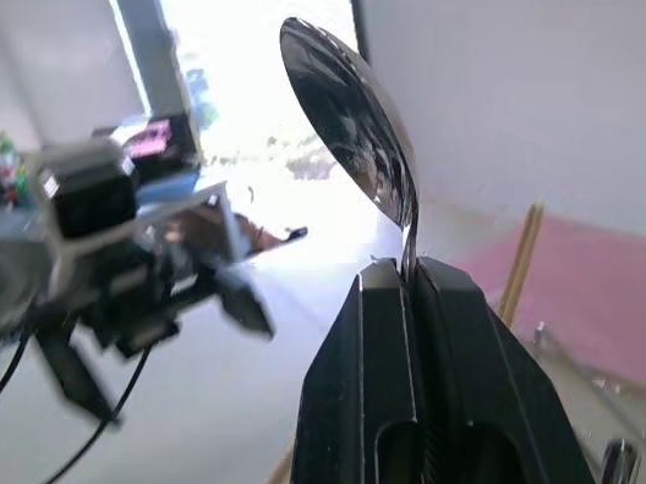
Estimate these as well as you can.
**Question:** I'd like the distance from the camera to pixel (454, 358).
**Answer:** 6.4 centimeters

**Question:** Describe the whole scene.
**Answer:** Black gripper fingers hold a shiny spoon upright in a bright room with pale surfaces. On the left is a blurry piece of black and grey robotic equipment with dark cables, and strong light comes in from the background. On the right there is a pink area and a light brown stick.

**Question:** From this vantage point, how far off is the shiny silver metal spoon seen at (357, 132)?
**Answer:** 10.6 centimeters

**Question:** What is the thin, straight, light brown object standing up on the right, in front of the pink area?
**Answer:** It looks like a thin wooden stick, similar to a chopstick.

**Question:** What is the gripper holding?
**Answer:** The gripper is holding a shiny metal spoon between its black fingers.

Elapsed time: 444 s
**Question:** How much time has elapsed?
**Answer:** The elapsed time is 444 seconds.

